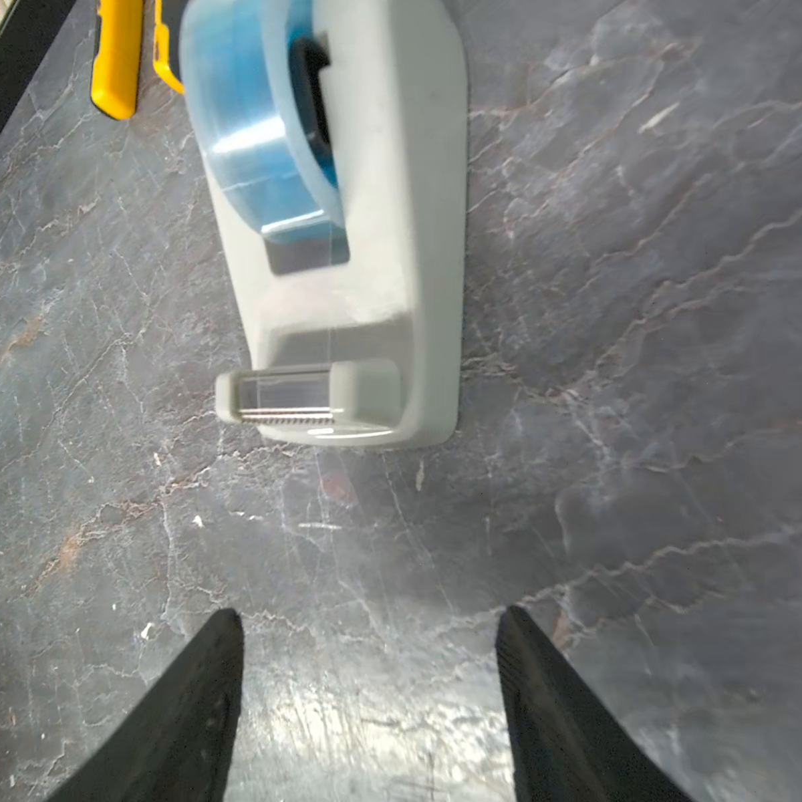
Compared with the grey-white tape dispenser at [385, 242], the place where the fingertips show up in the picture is lower.
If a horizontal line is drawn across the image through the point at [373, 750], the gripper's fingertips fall above it.
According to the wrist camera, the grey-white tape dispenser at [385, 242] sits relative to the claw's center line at 70 millimetres up.
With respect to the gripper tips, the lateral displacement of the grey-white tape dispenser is 2 millimetres to the right.
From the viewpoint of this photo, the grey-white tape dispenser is 100 millimetres away.
